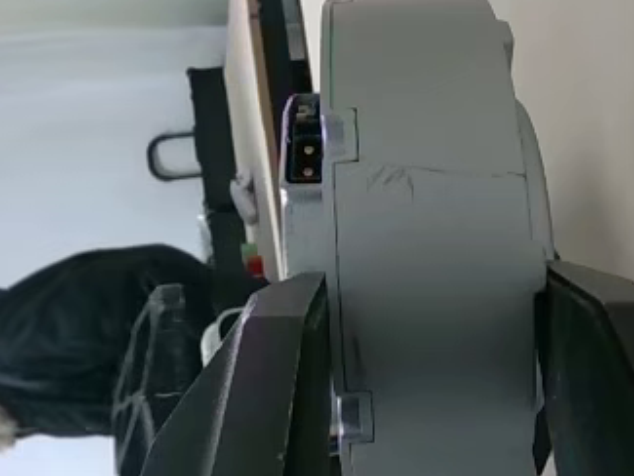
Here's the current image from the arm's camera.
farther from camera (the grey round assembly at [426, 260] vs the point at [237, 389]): The grey round assembly at [426, 260].
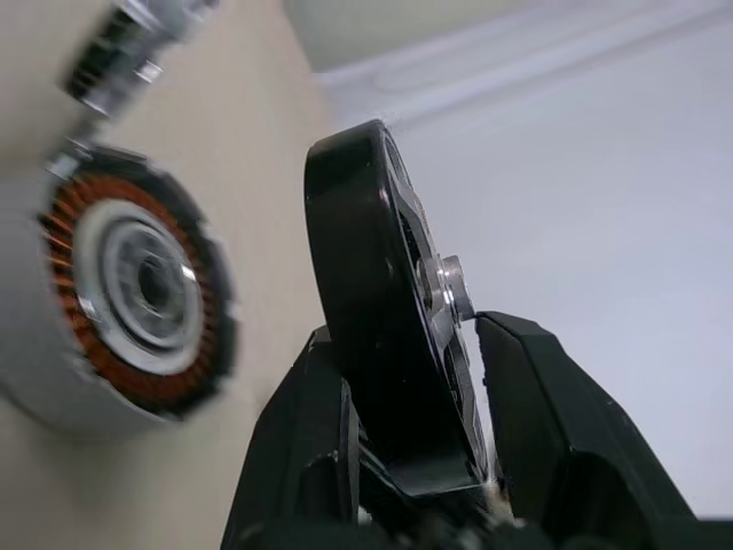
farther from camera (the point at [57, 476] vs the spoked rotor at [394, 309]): The point at [57, 476].
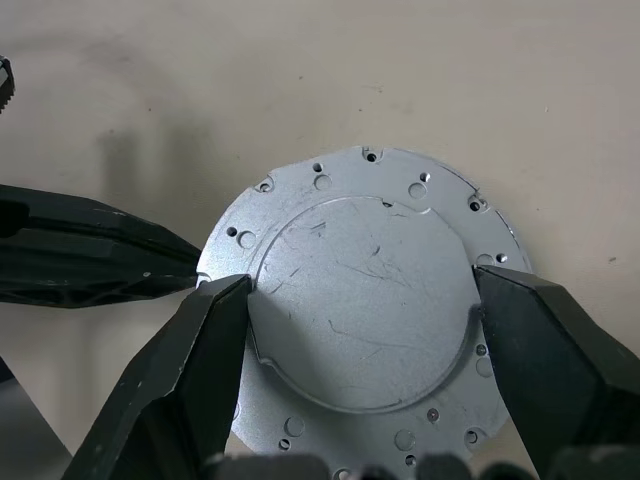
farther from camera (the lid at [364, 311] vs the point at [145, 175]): The point at [145, 175].
